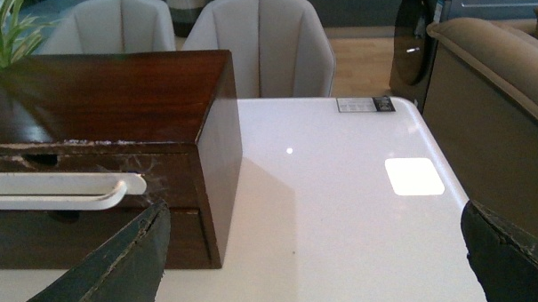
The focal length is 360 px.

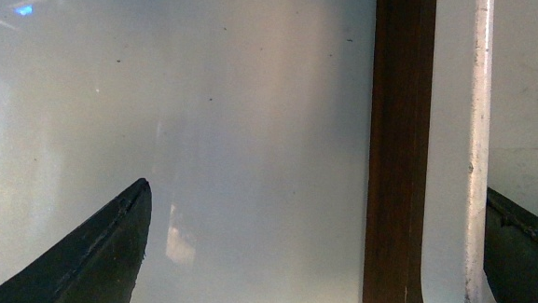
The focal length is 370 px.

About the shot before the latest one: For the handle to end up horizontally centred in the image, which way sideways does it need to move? right
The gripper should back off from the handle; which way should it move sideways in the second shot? left
